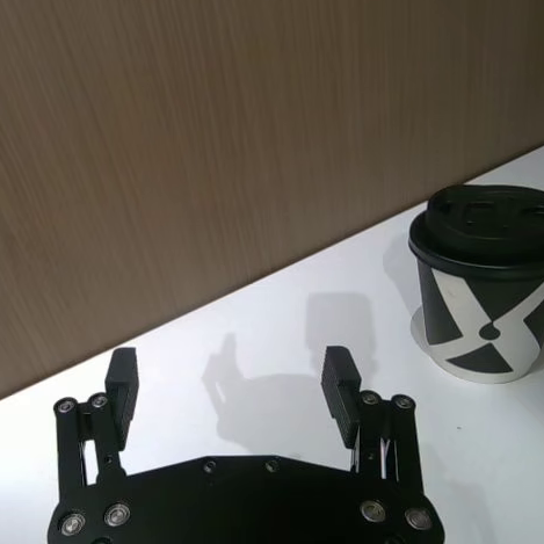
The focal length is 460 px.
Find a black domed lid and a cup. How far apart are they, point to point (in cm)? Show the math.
Black domed lid: at (477, 231), depth: about 24.4 cm
Cup: at (498, 248), depth: about 23.3 cm
Difference in the image plane: about 1.1 cm
Depth difference = 24.4 - 23.3 = 1.1 cm
Distance = sqrt(difference in the image plane^2 + depth difference^2) = sqrt(1.1^2 + 1.1^2) = 1.6 cm
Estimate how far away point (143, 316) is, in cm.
40.9
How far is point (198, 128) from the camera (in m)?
0.365
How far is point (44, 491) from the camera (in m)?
0.295
